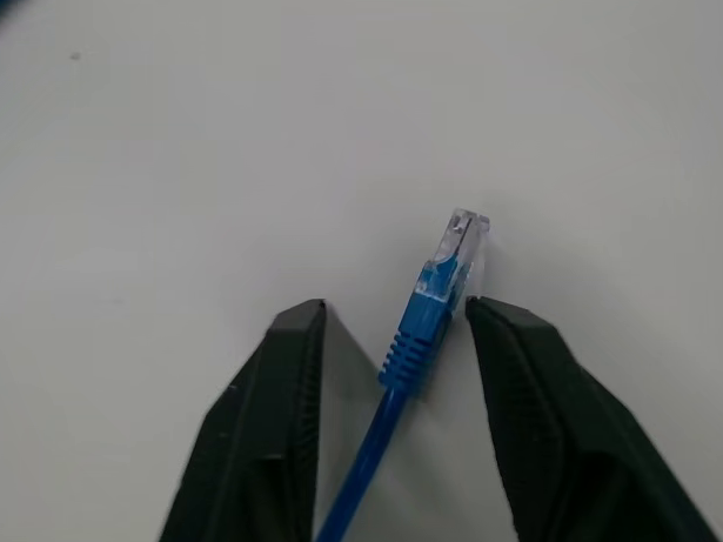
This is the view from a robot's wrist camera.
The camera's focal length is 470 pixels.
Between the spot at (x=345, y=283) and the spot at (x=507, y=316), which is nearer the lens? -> the spot at (x=507, y=316)
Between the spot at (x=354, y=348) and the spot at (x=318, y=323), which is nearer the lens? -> the spot at (x=318, y=323)
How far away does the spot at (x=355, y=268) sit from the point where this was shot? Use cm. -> 11 cm
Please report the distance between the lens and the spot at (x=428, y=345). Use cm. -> 10 cm
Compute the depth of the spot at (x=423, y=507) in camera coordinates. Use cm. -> 10 cm
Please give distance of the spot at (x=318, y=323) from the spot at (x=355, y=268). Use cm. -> 3 cm
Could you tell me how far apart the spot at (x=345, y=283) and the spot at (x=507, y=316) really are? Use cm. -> 4 cm
